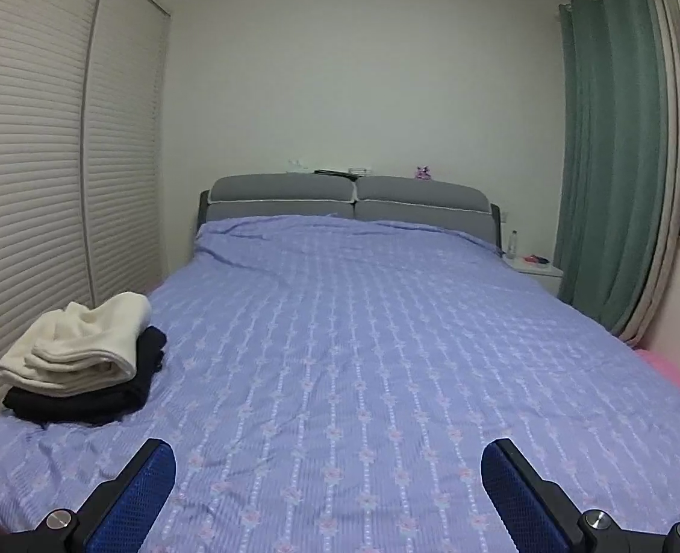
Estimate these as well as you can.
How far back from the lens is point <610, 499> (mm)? Estimated at 379 millimetres.
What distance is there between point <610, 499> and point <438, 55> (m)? approx 2.831 metres
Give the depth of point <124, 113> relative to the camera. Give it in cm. Estimated at 192.3 centimetres.
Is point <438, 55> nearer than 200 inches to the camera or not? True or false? True.
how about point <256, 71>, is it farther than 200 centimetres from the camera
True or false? True.
